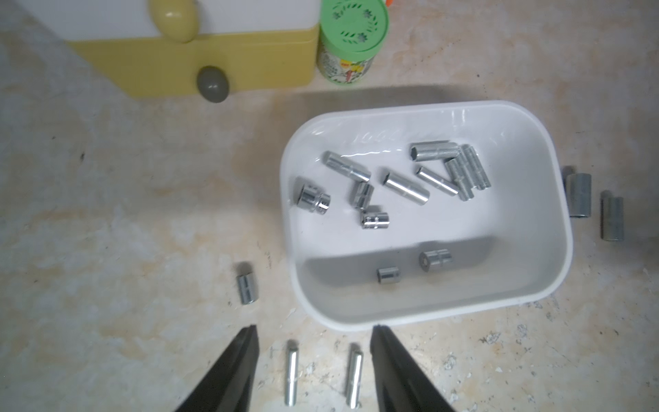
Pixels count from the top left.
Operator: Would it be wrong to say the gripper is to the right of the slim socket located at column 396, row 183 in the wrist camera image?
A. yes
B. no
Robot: A
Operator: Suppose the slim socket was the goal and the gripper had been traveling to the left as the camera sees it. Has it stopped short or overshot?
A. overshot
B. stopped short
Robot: A
